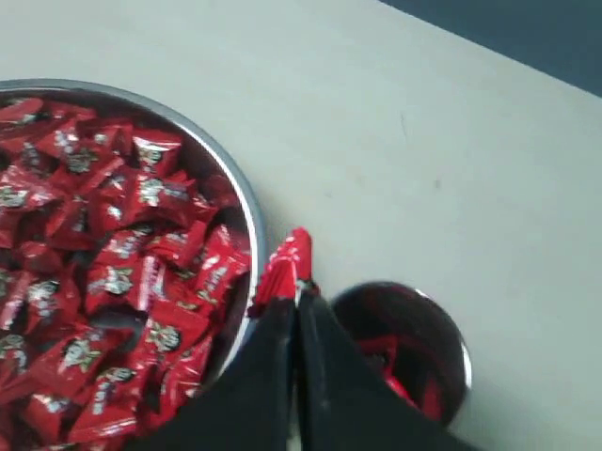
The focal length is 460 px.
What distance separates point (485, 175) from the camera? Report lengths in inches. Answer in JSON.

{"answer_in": 13.6}

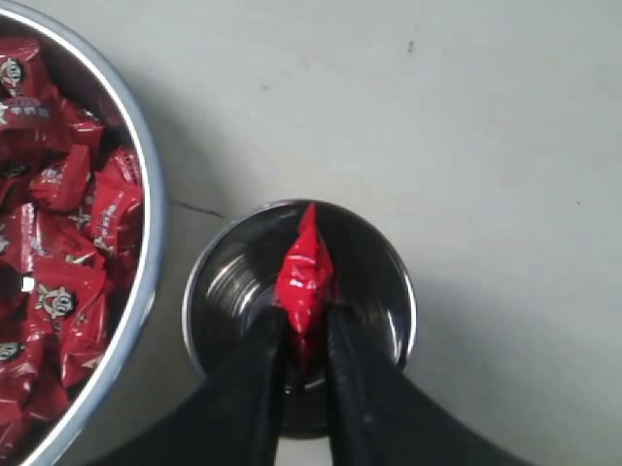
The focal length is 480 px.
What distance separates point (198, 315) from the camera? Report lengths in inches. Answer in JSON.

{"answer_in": 5.4}

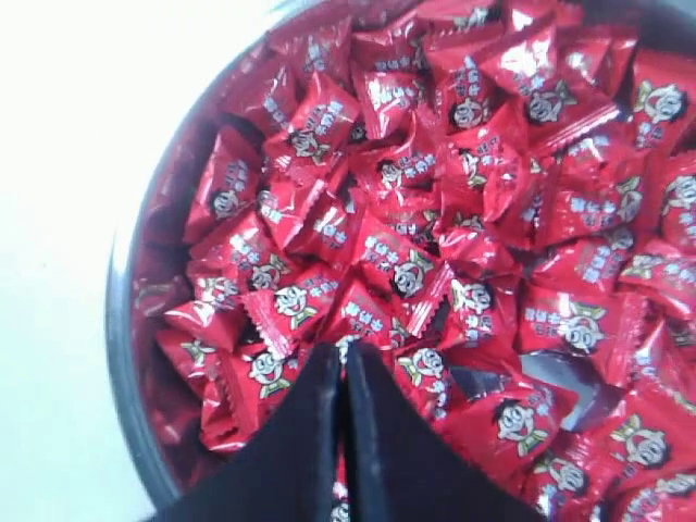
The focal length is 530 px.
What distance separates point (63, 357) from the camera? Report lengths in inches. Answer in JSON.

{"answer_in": 8.8}

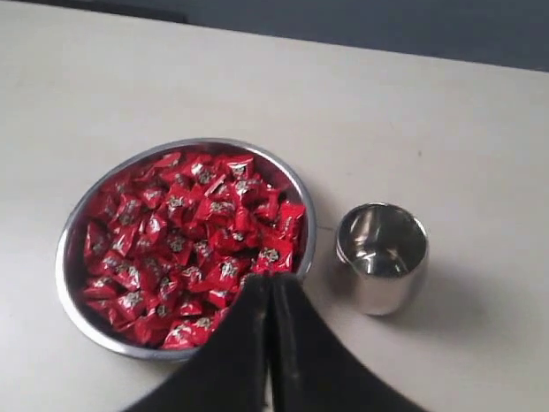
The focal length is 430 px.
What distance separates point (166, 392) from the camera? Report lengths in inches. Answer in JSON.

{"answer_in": 2.6}

